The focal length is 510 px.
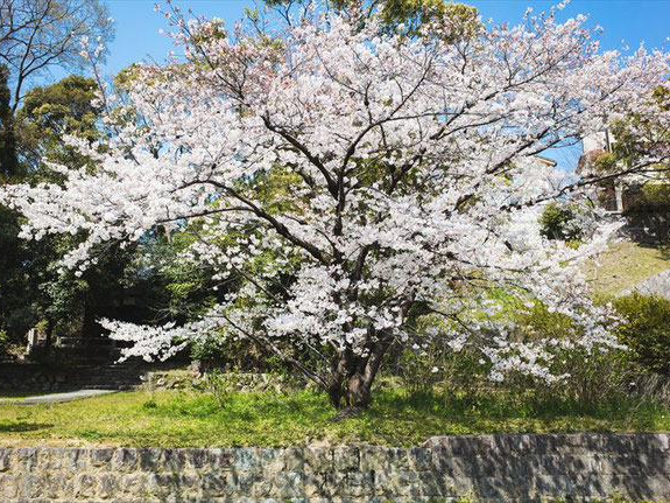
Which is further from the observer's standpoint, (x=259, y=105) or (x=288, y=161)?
(x=288, y=161)

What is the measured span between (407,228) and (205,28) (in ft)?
11.4

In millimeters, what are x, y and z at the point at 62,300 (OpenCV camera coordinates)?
(-9080, 1630, 16776)

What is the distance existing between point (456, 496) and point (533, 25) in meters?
6.27

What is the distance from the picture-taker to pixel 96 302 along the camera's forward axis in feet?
62.3

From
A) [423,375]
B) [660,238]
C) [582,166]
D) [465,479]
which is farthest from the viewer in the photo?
[582,166]

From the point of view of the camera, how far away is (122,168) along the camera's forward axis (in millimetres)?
5794

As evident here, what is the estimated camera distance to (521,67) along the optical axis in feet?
23.0

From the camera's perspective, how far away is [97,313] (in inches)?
826

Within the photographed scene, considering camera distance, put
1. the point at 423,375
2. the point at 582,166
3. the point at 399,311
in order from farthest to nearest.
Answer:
the point at 582,166, the point at 423,375, the point at 399,311

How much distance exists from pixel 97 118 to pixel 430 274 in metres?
18.3

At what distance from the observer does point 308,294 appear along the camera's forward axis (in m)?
7.14

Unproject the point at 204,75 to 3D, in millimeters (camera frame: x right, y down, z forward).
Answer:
(-1659, -2235, 6425)

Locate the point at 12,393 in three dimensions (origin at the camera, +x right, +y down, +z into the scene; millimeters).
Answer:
(-9853, 4340, 15360)

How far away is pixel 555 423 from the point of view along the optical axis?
7082 mm

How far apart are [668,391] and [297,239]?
6731 mm

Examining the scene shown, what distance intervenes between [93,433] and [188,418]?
83.7 inches

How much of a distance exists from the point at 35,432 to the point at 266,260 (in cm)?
627

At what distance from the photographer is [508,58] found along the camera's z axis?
23.3 feet

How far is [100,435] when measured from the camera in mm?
6948

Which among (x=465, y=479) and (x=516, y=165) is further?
(x=516, y=165)

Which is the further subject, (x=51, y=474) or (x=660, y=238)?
(x=660, y=238)

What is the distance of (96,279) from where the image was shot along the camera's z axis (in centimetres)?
1775
